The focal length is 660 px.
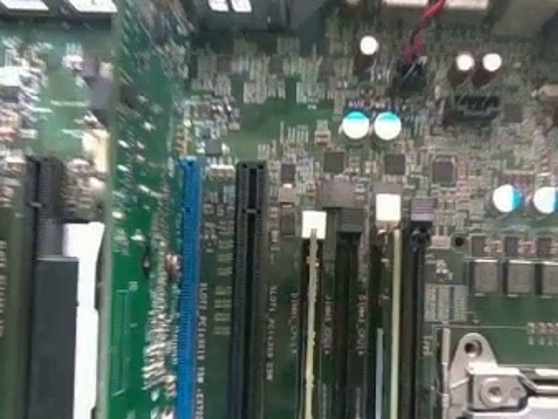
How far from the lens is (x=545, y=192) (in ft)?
0.619

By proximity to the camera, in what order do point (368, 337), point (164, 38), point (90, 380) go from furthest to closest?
point (368, 337) > point (164, 38) > point (90, 380)

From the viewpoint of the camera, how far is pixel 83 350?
0.129 metres

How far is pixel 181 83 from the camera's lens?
0.186 metres

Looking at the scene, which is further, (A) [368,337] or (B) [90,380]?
(A) [368,337]

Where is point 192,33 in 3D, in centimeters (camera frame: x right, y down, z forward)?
(-2.5, -5.2, 20.5)

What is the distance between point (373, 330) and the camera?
192mm

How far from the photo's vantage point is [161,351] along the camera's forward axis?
0.166 m

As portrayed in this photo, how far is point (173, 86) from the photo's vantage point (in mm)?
177

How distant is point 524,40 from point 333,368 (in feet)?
0.386

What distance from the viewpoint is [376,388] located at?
189 mm

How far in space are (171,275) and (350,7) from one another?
0.314ft

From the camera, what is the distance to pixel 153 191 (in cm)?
15.9

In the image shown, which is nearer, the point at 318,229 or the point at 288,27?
the point at 318,229

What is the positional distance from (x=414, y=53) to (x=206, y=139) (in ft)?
0.220

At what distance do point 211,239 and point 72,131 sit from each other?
0.053m

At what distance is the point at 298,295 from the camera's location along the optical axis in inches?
7.74

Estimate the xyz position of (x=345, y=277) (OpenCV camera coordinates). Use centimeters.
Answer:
(2.0, 2.0, 19.3)

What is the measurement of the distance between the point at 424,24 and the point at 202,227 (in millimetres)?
91

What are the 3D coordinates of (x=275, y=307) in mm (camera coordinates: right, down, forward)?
(-1, 29, 197)

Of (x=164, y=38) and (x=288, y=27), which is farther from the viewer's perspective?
(x=288, y=27)

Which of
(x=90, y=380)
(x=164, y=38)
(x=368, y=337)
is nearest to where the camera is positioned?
(x=90, y=380)
